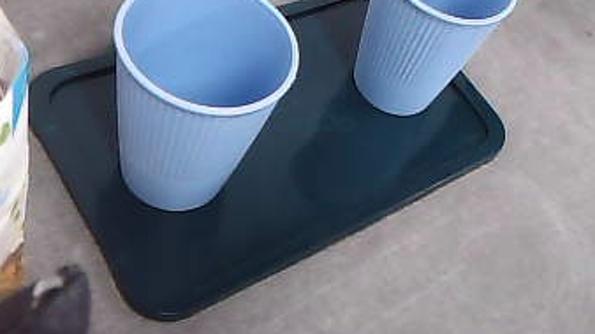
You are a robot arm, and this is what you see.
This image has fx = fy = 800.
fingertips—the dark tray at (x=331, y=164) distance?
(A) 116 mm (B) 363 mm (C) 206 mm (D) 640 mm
B
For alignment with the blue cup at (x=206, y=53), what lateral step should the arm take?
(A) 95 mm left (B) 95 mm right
A
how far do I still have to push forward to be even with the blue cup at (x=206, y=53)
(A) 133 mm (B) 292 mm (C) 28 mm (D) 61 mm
B
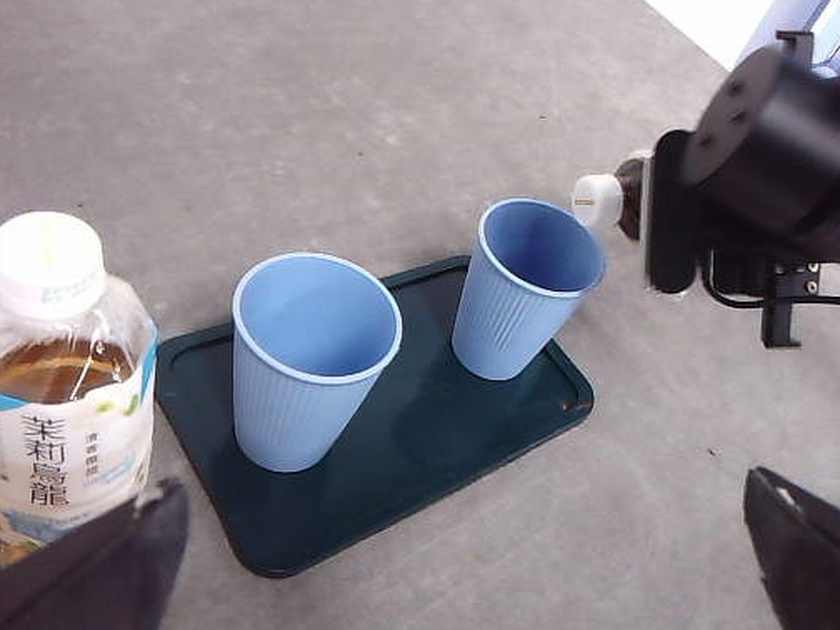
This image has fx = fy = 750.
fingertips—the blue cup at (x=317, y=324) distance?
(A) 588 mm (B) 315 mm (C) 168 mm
B
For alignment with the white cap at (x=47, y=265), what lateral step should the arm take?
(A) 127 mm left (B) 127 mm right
A
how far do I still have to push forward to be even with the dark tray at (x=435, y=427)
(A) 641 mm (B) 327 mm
B
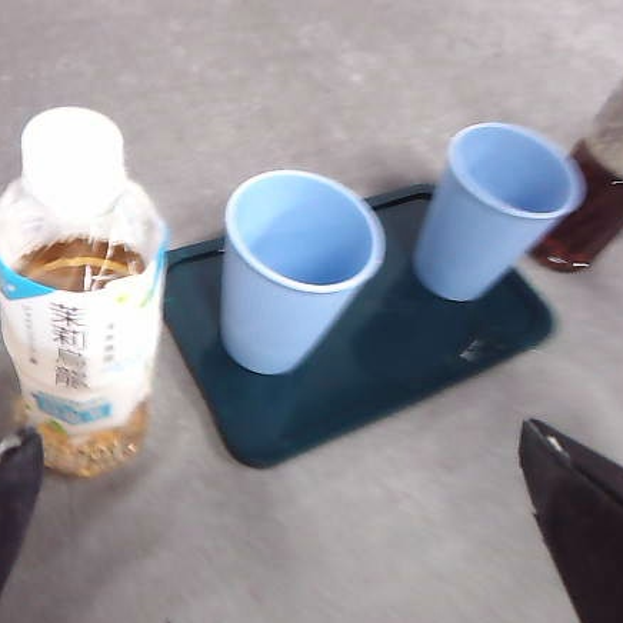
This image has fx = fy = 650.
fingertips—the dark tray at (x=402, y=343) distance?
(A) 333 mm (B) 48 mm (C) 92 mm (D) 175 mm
A
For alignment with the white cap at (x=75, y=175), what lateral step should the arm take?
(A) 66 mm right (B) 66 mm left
B
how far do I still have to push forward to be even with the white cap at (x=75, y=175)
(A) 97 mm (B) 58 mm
A
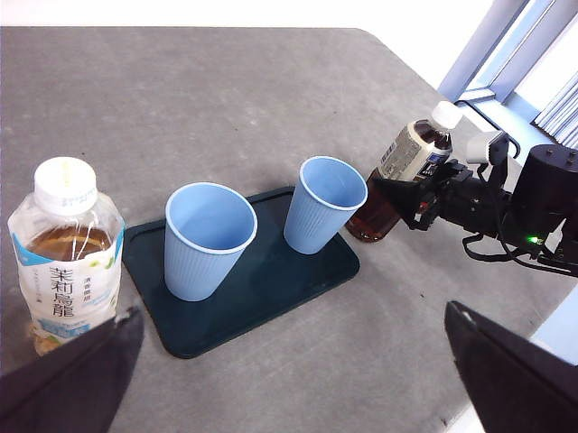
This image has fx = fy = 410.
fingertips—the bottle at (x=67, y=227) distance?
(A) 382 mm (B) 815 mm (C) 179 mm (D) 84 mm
C
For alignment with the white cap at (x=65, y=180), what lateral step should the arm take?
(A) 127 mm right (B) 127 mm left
B
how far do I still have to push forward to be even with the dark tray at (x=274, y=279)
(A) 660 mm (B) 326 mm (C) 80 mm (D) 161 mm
B
